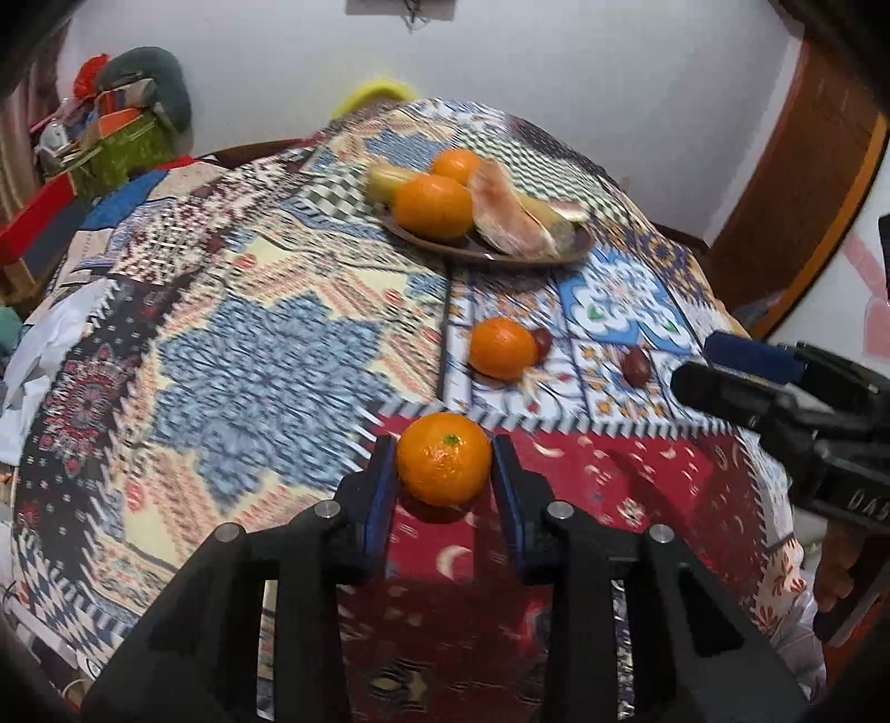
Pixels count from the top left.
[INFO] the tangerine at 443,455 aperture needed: 3.1 cm.
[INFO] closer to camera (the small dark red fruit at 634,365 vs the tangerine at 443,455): The tangerine.
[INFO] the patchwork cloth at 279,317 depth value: 18.4 cm.
